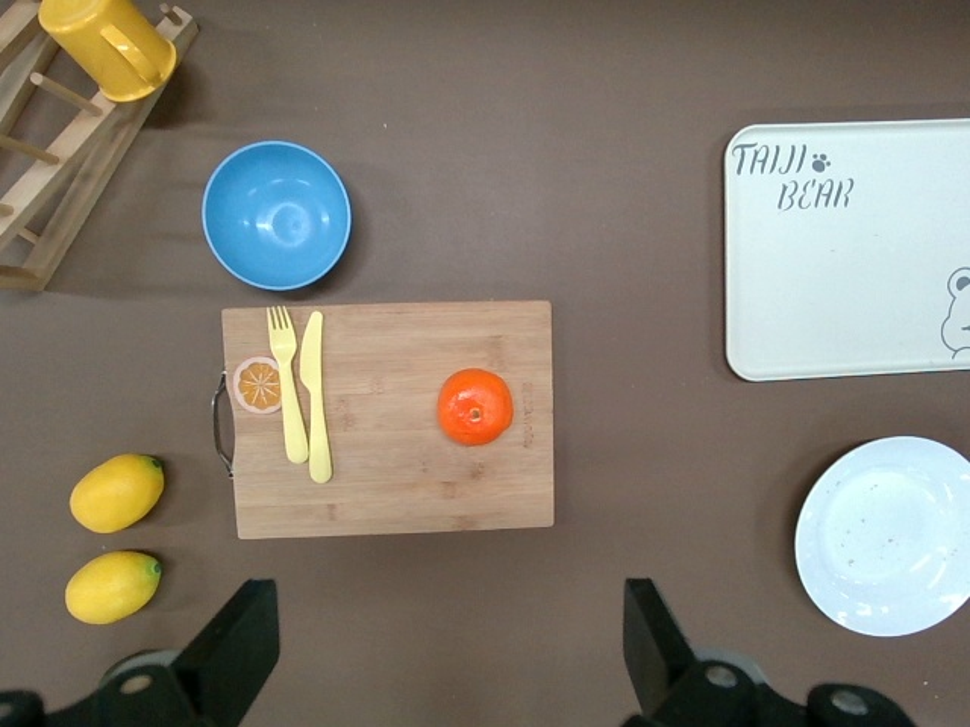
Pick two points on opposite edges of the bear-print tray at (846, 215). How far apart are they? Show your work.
Physical size ≈ 26.5 cm
Edge pixels: (845, 123), (850, 374)
Size in the image = √((850 − 845)² + (374 − 123)²) = 251 px
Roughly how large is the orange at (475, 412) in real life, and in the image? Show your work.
Physical size ≈ 7.2 cm
Edge pixels: (475, 368), (475, 444)
Size in the image = 444 − 368 = 76 px
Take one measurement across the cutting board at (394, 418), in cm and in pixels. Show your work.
Physical size ≈ 32.3 cm
Edge pixels: (234, 423), (552, 415)
Size in the image = √((552 − 234)² + (423 − 415)²) = 318 px
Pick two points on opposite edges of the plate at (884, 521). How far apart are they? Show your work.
Physical size ≈ 22.3 cm
Edge pixels: (882, 439), (882, 635)
Size in the image = 635 − 439 = 196 px
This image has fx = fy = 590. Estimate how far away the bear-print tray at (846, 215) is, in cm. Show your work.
Distance from the camera = focal length × physical size / size in the image = 590 × 26.5 / 251 = 62.3 cm
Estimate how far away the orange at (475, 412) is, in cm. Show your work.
Distance from the camera = focal length × physical size / size in the image = 590 × 7.2 / 76 = 55.9 cm
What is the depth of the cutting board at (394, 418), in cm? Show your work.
Distance from the camera = focal length × physical size / size in the image = 590 × 32.3 / 318 = 59.9 cm
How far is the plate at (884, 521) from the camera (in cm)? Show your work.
Distance from the camera = focal length × physical size / size in the image = 590 × 22.3 / 196 = 67.1 cm
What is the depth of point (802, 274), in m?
0.62
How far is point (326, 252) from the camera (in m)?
0.57
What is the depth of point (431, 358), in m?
0.60
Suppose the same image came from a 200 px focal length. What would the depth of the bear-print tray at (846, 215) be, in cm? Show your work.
Distance from the camera = focal length × physical size / size in the image = 200 × 26.5 / 251 = 21.1 cm
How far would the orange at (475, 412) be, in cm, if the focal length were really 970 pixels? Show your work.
Distance from the camera = focal length × physical size / size in the image = 970 × 7.2 / 76 = 91.9 cm
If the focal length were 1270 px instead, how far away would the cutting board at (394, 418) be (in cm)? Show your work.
Distance from the camera = focal length × physical size / size in the image = 1270 × 32.3 / 318 = 129.0 cm
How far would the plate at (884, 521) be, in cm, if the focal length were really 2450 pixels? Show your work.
Distance from the camera = focal length × physical size / size in the image = 2450 × 22.3 / 196 = 278.8 cm
